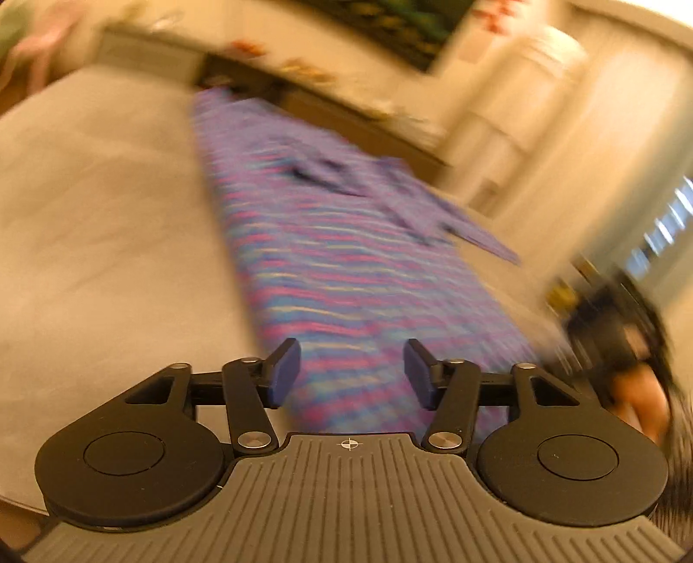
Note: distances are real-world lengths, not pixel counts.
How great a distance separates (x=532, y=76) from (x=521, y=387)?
97.65 inches

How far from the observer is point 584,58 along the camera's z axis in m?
1.57

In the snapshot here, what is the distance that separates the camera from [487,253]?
29.72 inches

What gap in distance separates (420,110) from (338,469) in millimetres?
2508

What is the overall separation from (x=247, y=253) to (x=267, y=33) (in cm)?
190.5

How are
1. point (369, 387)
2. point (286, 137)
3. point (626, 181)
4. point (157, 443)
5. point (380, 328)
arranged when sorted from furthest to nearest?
point (626, 181), point (286, 137), point (380, 328), point (369, 387), point (157, 443)

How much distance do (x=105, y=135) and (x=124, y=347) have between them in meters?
0.31

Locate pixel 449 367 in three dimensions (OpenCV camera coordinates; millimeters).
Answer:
(31, 30, 100)

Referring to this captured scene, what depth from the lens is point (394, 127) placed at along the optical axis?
80.74 inches

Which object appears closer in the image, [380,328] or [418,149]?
[380,328]

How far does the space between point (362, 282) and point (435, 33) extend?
2.10m

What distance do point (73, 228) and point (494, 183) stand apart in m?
2.53

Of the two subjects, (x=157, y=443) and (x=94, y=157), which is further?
(x=94, y=157)

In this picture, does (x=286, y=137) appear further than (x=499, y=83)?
No

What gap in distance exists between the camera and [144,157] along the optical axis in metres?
0.31

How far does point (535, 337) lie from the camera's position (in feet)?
1.79

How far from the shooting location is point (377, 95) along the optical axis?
2.00 m

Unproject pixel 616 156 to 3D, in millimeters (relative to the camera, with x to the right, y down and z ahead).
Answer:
(1772, -793, 1557)

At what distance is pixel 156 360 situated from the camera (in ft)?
0.56

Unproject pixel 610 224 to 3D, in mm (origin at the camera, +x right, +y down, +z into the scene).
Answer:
(1666, -315, 1610)

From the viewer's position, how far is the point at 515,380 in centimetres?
8.4

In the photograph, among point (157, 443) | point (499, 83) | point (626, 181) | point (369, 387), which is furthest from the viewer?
point (499, 83)

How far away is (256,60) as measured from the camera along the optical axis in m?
1.40
